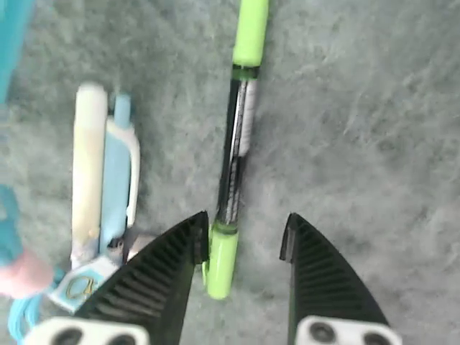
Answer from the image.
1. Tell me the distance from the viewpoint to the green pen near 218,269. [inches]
6.0
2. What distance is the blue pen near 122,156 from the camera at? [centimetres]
13.4
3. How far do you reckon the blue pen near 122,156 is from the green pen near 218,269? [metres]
0.067
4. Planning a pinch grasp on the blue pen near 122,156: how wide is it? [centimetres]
1.5
